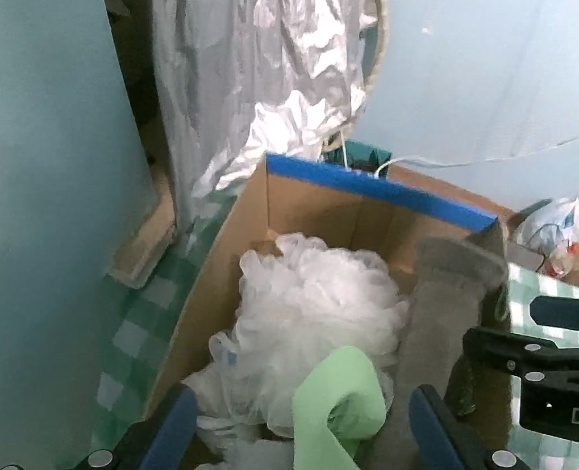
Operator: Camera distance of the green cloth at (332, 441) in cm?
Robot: Roughly 15.4 cm from the viewpoint.
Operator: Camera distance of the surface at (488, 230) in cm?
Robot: Somewhere near 28.5 cm.
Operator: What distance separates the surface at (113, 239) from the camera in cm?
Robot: The camera is 31.3 cm from the surface at (113, 239).
